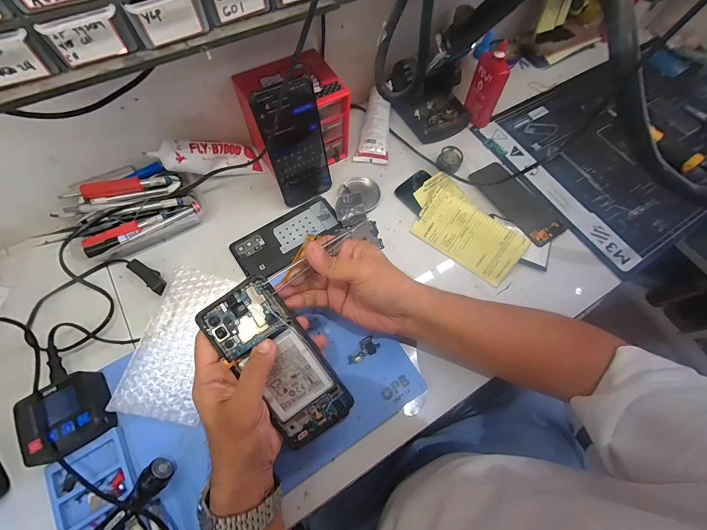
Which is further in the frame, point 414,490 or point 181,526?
point 414,490

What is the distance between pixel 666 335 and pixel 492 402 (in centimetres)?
115.5

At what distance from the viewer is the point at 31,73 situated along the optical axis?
21.9 cm

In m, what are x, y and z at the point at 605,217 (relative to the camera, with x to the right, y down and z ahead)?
(0.386, -0.073, 0.480)

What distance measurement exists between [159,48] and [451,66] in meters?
0.437

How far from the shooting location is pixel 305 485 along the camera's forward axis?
0.333 meters

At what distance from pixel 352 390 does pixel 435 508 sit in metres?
0.150

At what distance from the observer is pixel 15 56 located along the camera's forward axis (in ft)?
0.684

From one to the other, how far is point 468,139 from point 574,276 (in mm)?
282

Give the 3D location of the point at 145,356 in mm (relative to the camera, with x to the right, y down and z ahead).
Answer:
(-233, 103, 349)

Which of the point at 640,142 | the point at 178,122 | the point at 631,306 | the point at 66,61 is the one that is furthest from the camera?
the point at 631,306

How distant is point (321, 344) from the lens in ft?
0.998

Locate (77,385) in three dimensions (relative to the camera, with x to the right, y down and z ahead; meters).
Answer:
(-0.288, 0.126, 0.325)

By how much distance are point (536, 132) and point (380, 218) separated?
339 mm

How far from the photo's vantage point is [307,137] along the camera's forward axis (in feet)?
1.334

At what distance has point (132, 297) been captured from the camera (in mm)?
407

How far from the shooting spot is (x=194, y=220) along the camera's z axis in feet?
1.432

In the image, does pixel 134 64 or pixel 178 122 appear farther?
pixel 178 122

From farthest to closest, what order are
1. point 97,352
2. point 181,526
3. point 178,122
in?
point 178,122, point 97,352, point 181,526

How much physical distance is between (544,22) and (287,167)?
1.981 ft

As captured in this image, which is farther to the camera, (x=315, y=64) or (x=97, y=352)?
(x=315, y=64)

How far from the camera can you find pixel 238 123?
0.465 meters

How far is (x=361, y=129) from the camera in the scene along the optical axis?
526mm
